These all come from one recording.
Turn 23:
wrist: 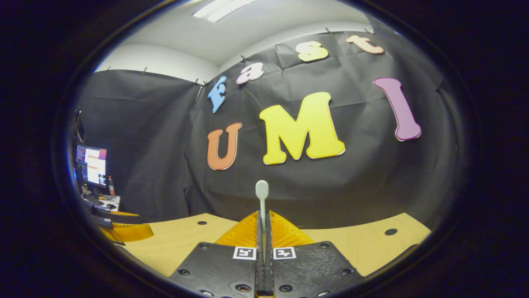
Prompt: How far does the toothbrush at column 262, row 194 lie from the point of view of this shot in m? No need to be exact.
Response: Approximately 0.14 meters.

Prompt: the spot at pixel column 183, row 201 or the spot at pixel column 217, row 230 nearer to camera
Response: The spot at pixel column 217, row 230.

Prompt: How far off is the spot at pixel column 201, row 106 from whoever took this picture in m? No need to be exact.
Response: Approximately 1.12 meters.

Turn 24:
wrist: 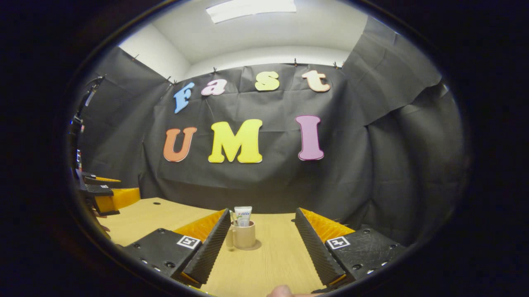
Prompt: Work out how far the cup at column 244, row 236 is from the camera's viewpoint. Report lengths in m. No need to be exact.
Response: Approximately 0.30 meters.

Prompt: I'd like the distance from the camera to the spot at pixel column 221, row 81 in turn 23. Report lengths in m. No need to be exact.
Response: Approximately 1.02 meters.

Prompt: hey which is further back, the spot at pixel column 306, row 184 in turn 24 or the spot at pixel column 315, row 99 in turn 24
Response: The spot at pixel column 315, row 99 in turn 24.

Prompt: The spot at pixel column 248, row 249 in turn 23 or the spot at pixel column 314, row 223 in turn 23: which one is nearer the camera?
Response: The spot at pixel column 248, row 249 in turn 23.

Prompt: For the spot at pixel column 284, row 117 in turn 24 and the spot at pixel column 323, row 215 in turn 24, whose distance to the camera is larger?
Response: The spot at pixel column 284, row 117 in turn 24.

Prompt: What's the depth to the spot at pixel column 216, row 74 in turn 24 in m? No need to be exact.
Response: Approximately 1.06 meters.

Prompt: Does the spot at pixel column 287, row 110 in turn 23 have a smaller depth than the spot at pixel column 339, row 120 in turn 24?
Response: Yes.

